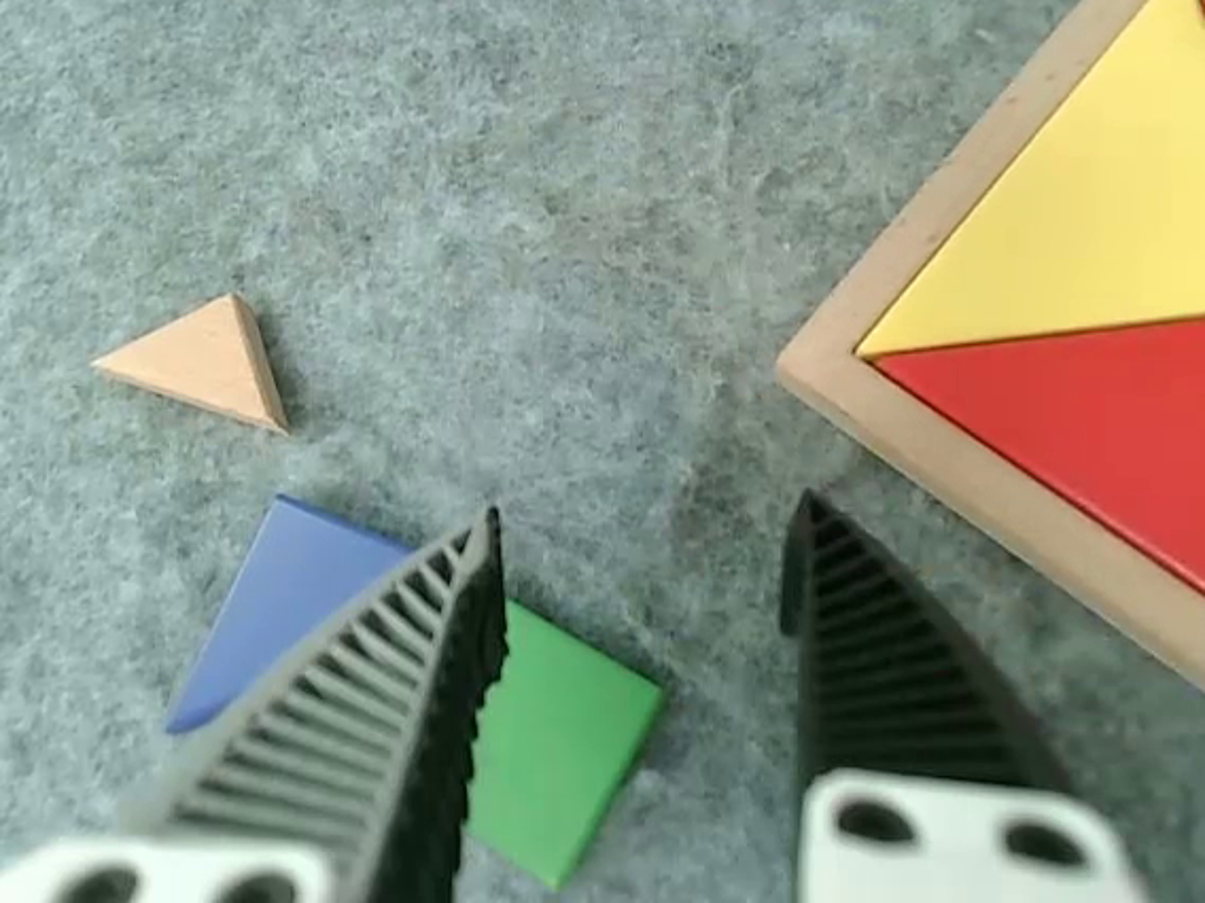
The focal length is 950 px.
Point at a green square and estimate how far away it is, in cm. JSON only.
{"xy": [554, 736], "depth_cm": 15.3}
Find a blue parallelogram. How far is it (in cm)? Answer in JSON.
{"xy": [278, 596], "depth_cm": 17.3}
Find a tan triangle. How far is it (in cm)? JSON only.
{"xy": [202, 363], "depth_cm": 19.6}
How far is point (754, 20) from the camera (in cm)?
19.1
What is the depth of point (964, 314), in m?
0.16
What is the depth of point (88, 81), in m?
0.23
